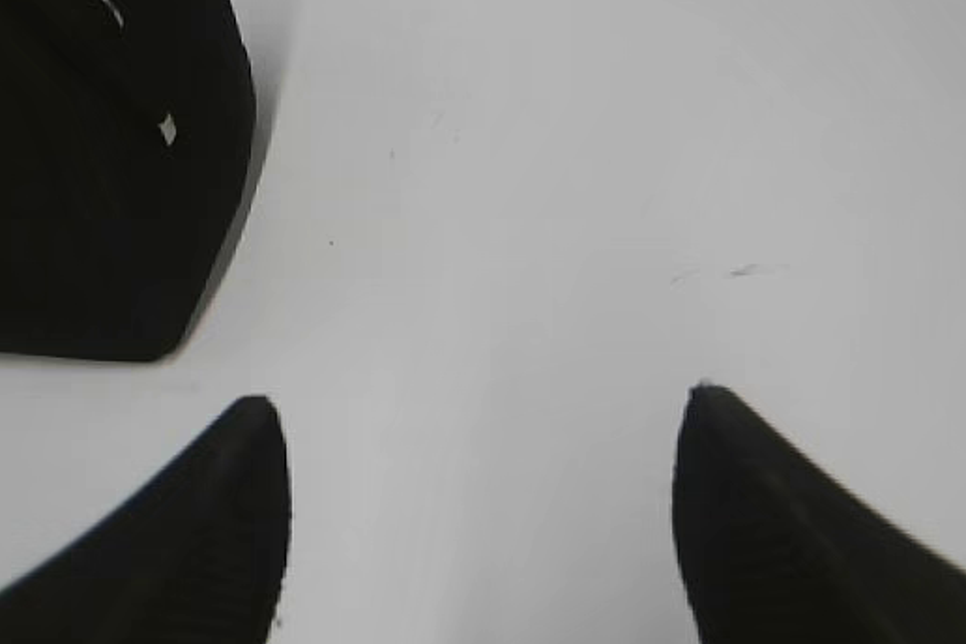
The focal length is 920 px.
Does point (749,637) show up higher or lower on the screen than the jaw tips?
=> lower
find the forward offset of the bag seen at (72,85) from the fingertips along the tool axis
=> around 22.2cm
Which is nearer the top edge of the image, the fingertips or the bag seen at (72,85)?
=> the bag seen at (72,85)
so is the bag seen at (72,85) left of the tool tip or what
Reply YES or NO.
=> YES
